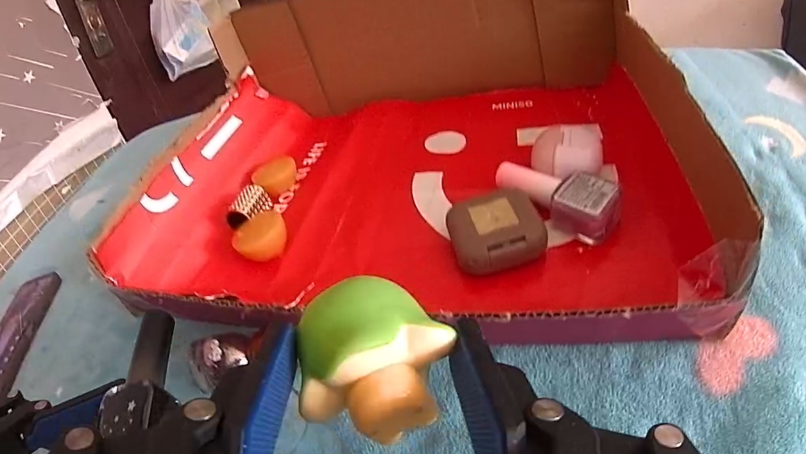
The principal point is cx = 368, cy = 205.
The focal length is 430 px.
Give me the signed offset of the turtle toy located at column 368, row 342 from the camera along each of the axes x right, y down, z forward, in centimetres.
(-0.1, 2.9, 10.1)
